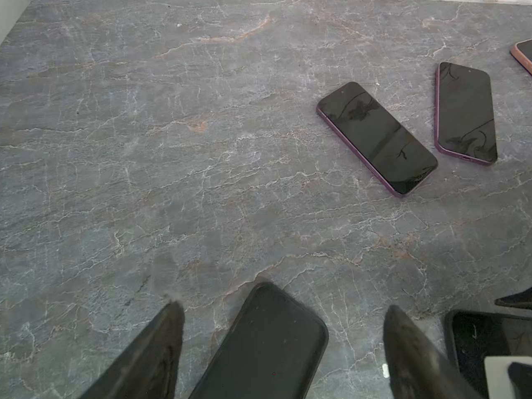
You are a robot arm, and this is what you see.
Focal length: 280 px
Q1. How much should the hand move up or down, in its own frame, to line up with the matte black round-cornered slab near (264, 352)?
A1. 0.147 m down

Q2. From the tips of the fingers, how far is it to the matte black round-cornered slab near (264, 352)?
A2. 0.166 m

